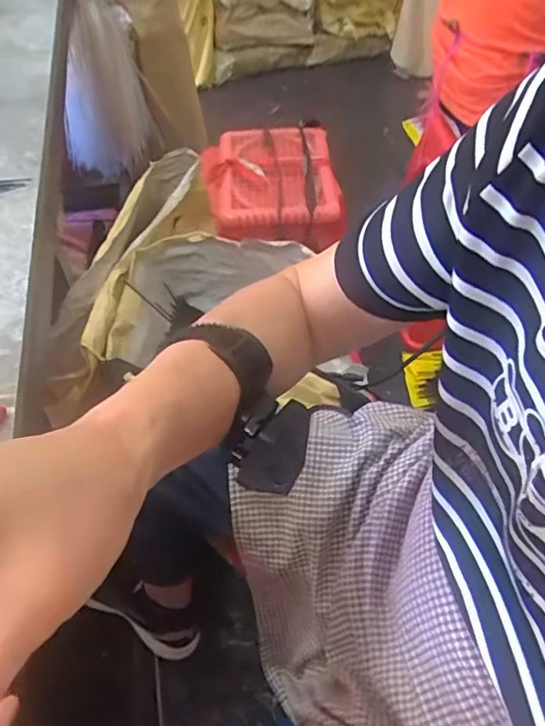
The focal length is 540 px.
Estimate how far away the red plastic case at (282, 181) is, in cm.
117.3
